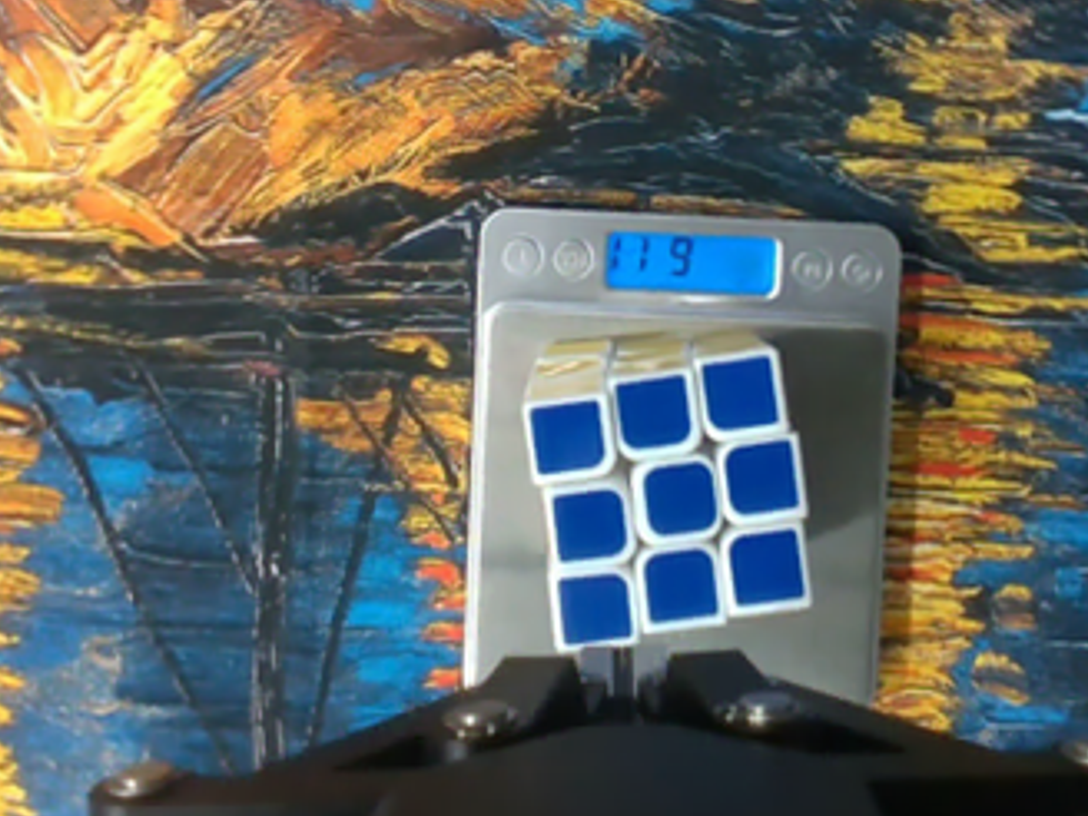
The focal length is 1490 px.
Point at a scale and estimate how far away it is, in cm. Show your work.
Pixel: (635, 286)
Endpoints: (476, 443), (887, 463)
Size in pixels = √((887 - 476)² + (463 - 443)²) = 411 px
Physical size ≈ 10.3 cm
Distance = focal length × physical size / size in pixels = 1490 × 10.3 / 411 = 37.3 cm
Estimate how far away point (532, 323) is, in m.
0.368
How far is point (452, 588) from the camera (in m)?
0.384
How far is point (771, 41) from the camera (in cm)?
37.7
